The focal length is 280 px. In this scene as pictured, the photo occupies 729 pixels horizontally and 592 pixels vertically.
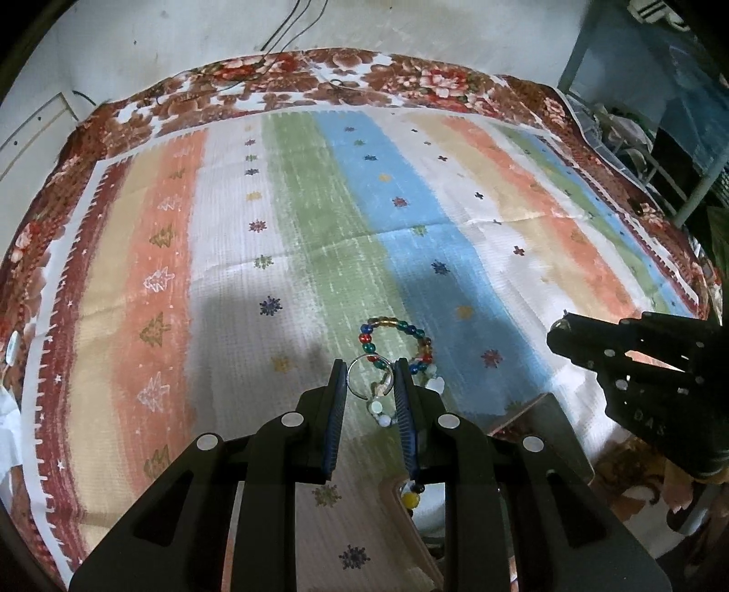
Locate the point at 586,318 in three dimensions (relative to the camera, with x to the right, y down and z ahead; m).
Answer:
(0.145, 0.012, 0.147)

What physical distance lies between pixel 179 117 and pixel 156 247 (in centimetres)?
47.6

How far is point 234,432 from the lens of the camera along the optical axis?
0.621 ft

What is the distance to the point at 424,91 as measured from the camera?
26.53 inches

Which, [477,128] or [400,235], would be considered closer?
[400,235]

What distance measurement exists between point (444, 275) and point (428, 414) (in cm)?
24.6

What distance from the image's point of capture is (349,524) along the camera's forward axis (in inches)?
6.43

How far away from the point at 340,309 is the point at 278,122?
445 mm

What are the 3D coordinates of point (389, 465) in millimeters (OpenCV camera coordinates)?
(16, 134, 200)

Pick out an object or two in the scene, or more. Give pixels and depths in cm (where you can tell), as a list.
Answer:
- floral blanket (410, 75): 66.6 cm
- wooden box (537, 414): 17.6 cm
- pale shell-bead bracelet (430, 380)
- pale bead charm (377, 407): 22.3 cm
- metal rack (647, 150)
- multicolour bead bracelet (396, 338)

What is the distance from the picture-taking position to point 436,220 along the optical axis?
0.358 m

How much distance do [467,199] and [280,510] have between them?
44.2cm

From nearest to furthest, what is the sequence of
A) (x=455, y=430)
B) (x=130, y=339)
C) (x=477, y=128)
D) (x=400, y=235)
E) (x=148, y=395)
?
(x=455, y=430) < (x=148, y=395) < (x=130, y=339) < (x=400, y=235) < (x=477, y=128)

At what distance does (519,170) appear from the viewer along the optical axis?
1.642 feet

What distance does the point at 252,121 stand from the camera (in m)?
0.457

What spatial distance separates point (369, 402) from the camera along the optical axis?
0.227 meters

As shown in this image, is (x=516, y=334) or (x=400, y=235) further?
(x=400, y=235)

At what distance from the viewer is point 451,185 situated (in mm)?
411
